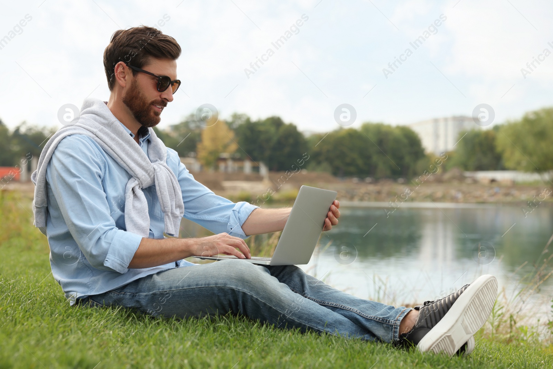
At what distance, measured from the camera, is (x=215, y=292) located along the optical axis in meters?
1.79

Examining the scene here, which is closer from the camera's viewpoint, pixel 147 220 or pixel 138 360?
pixel 138 360

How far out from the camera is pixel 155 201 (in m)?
2.10

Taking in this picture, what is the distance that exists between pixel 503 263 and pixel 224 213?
789cm

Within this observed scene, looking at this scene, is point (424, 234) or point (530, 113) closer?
point (424, 234)

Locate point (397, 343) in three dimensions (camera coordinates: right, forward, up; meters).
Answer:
(0.48, 1.80, -0.64)

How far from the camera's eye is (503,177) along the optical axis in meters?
42.6

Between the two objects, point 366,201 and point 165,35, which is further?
point 366,201

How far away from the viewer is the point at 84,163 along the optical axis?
176 cm

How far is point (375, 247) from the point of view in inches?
442

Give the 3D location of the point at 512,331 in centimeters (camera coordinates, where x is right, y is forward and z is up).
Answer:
(179, 342, -112)

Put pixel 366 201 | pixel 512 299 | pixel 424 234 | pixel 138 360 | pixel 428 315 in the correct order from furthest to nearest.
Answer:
pixel 366 201 > pixel 424 234 > pixel 512 299 > pixel 428 315 > pixel 138 360

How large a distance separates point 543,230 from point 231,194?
1546cm

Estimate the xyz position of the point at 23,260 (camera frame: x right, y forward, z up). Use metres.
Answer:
(-2.34, 4.18, -0.71)

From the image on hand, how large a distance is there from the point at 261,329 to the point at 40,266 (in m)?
2.94

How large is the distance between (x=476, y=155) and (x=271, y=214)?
51.0 m

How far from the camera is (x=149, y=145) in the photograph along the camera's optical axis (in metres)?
2.22

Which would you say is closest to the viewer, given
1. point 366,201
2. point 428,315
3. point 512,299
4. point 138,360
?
point 138,360

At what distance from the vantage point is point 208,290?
1.79 metres

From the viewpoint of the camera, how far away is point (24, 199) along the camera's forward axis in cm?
889

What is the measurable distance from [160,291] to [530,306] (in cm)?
447

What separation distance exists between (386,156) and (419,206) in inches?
670

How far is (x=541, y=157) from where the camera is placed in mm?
32250
